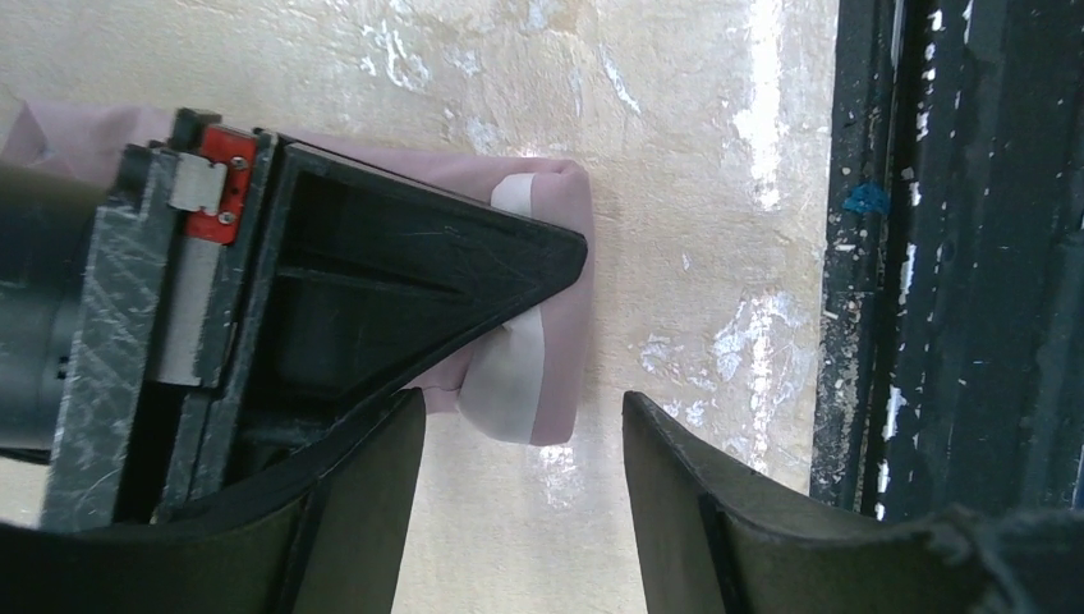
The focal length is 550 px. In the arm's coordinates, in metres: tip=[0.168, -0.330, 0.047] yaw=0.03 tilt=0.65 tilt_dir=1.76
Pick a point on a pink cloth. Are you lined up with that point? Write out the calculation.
Pink cloth: pixel (69, 140)
Where the gripper would land if it went straight down: (532, 378)
Gap right in the image ~ -0.154 m
Gap up in the image ~ 0.072 m
Image right, in the arm's axes = (cos(yaw), sin(yaw)) = (cos(0.03), sin(0.03)) = (1.000, 0.030)
Image up, in the arm's axes = (-sin(yaw), cos(yaw)) = (-0.030, 1.000)
Move = gap right * image right + gap up * image up = -0.154 * (1.000, 0.030) + 0.072 * (-0.030, 1.000) = (-0.156, 0.067) m
Target = tip + move = (0.168, -0.330) + (-0.156, 0.067) = (0.012, -0.263) m
Length of the move = sqrt((-0.156)**2 + 0.067**2) = 0.170 m
Lined up (within 0.02 m)? 0.170 >= 0.02, so no
